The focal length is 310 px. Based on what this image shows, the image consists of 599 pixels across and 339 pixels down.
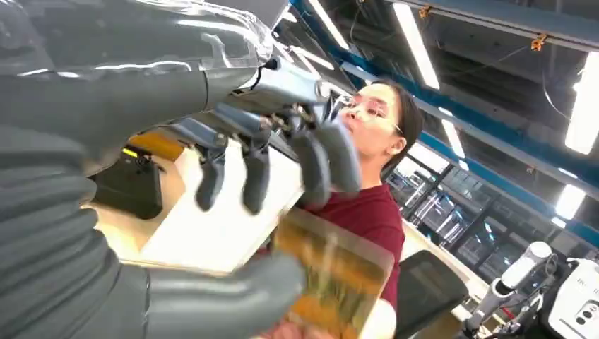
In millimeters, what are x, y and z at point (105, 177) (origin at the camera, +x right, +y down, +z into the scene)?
(-336, 11, 531)

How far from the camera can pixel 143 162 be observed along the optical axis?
2.082 feet

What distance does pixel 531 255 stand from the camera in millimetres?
1637

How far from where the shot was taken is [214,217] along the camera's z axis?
520 millimetres

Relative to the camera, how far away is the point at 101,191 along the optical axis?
1.689 ft

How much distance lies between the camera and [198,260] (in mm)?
545

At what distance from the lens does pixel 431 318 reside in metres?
0.653

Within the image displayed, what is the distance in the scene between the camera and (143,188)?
0.584 m

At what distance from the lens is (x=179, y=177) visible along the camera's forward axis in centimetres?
85.9

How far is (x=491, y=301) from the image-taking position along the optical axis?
5.401 ft
